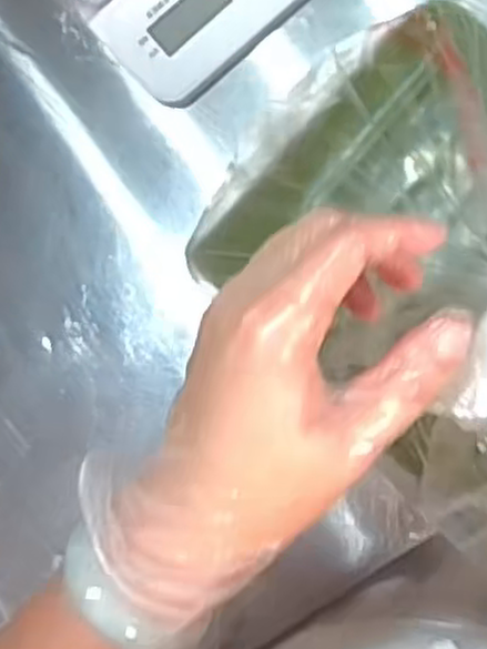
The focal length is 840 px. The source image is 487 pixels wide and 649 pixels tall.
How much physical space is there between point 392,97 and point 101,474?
21.7cm

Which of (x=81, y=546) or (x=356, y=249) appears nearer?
(x=356, y=249)

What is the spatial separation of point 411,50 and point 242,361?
8.19 inches

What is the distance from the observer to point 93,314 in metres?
0.578

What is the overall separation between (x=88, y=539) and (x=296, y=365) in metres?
0.098

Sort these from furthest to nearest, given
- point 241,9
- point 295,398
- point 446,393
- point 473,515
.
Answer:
point 241,9 → point 473,515 → point 446,393 → point 295,398

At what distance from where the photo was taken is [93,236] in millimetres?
576

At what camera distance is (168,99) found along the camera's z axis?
1.795 ft

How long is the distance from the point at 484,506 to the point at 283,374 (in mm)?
150

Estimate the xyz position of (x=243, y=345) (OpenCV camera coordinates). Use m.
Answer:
(0.000, 0.006, 0.269)

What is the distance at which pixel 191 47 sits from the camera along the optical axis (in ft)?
1.779

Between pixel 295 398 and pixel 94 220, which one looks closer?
pixel 295 398

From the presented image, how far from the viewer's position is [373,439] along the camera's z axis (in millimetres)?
268

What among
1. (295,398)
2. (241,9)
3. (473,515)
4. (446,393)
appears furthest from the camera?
(241,9)

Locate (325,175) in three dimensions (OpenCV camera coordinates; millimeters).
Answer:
(40, -73, 407)

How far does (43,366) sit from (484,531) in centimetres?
32.5

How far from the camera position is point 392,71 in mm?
395

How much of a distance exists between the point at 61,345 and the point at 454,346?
1.211 ft

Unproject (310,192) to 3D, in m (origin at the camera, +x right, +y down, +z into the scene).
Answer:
(0.033, -0.065, 0.410)

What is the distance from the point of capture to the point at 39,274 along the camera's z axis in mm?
579

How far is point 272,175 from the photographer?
42.3 centimetres

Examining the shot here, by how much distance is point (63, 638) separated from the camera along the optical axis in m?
0.314

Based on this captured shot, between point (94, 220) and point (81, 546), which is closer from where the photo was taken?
point (81, 546)
